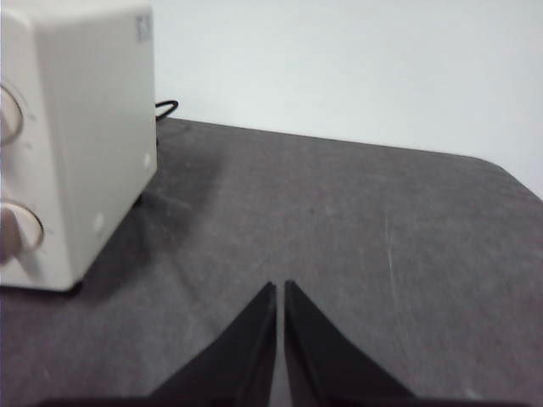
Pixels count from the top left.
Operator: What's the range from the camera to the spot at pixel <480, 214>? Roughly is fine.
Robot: 21 inches
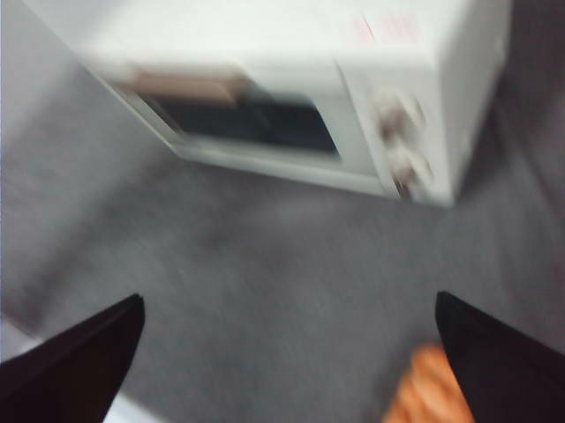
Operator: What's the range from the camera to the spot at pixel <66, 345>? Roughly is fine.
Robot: 4 inches
